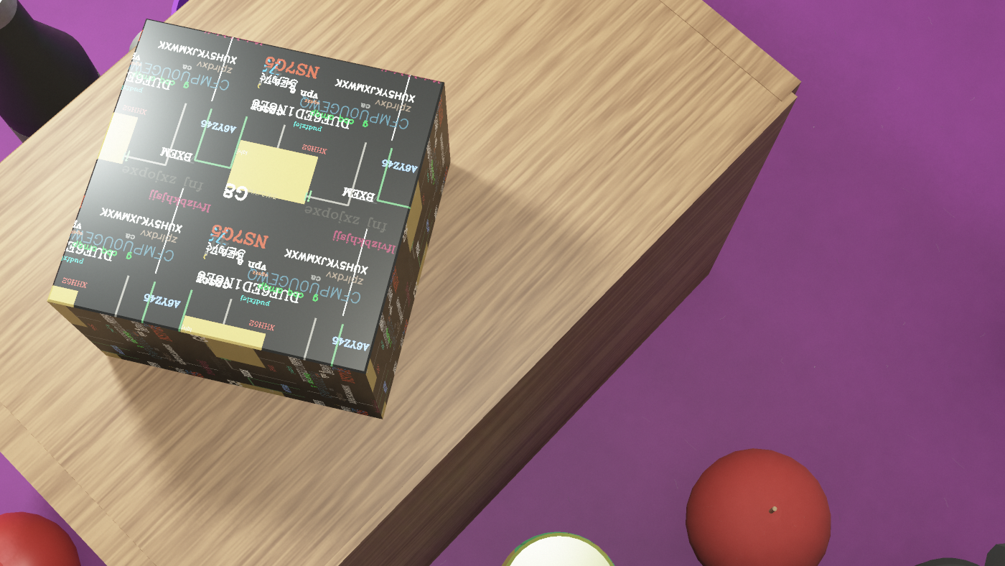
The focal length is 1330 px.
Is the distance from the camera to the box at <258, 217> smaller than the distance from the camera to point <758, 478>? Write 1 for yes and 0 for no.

1

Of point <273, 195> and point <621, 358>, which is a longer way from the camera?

It would be point <621, 358>.

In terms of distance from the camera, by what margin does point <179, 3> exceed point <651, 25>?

8.3 inches more distance.

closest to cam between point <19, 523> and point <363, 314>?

It looks like point <363, 314> is nearer.

